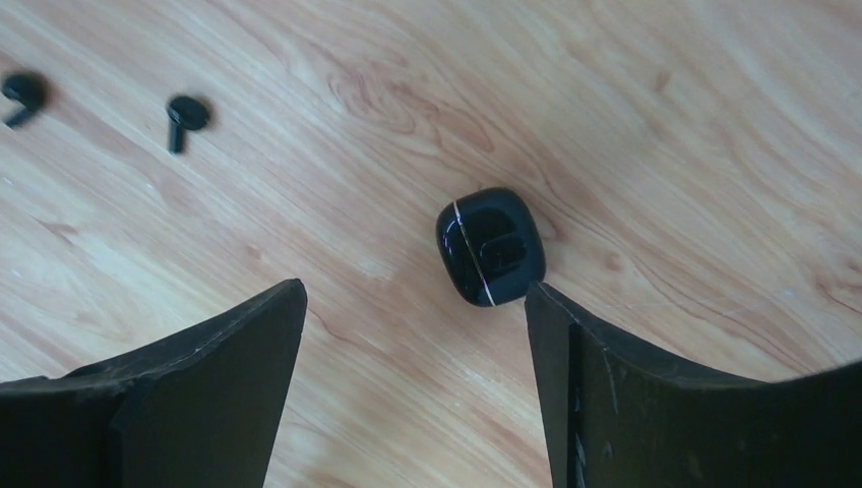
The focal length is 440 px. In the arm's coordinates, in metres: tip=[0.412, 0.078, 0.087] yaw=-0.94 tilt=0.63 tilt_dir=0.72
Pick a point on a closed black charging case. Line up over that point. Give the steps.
Closed black charging case: pixel (491, 245)
Where the gripper would land: (426, 242)
Offset right in the image ≈ 0.032 m
Offset up in the image ≈ 0.004 m
Image right, in the arm's axes = (cos(yaw), sin(yaw)) = (cos(-0.94), sin(-0.94)) = (0.590, -0.808)
Image up, in the arm's axes = (-sin(yaw), cos(yaw)) = (0.808, 0.590)
Move = offset right · image right + offset up · image up = 0.032 · (0.590, -0.808) + 0.004 · (0.808, 0.590) = (0.022, -0.023) m
New position = tip + move = (0.412, 0.078) + (0.022, -0.023) = (0.434, 0.055) m
Length of the move = √(0.022² + (-0.023)²) = 0.032 m
Lined up already (within 0.02 m)? 0.032 ≥ 0.02, so no
